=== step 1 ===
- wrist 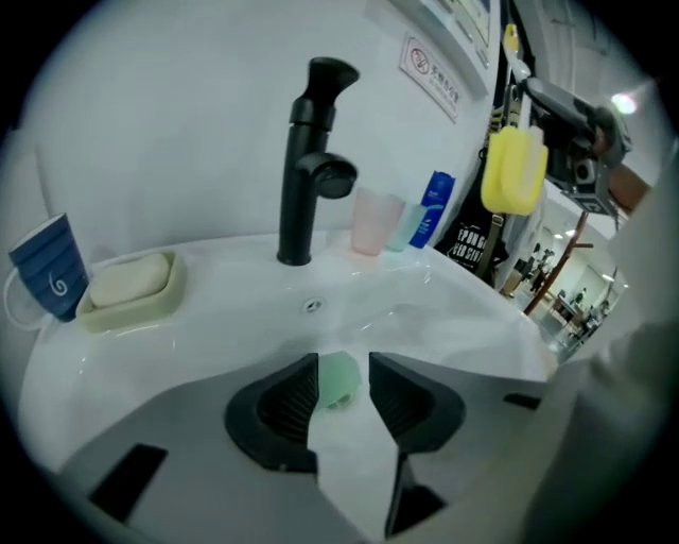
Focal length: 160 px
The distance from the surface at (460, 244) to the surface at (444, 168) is 25 cm.
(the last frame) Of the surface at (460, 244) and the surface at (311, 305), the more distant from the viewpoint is the surface at (460, 244).
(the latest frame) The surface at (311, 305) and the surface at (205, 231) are 20 cm apart.
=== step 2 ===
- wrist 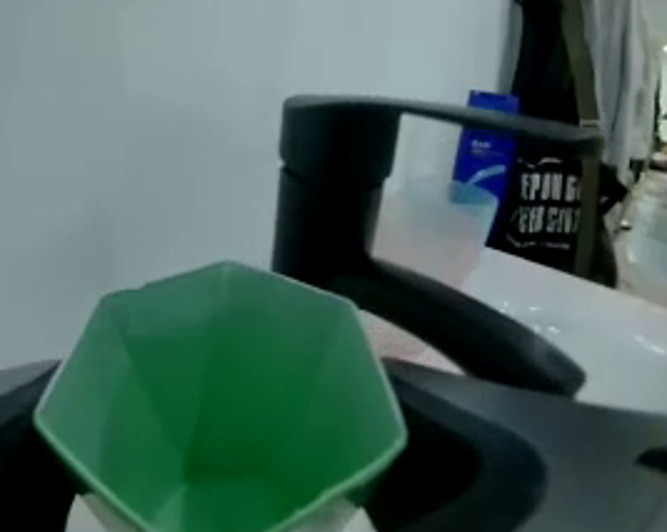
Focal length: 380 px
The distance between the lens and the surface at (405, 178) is 43 cm.
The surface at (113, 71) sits 13 cm from the camera.
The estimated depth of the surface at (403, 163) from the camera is 42 cm.
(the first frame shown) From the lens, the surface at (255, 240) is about 22 cm away.
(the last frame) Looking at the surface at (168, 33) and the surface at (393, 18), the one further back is the surface at (393, 18).
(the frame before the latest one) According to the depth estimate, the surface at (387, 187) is 33 cm from the camera.
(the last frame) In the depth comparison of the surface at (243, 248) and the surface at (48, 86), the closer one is the surface at (48, 86).
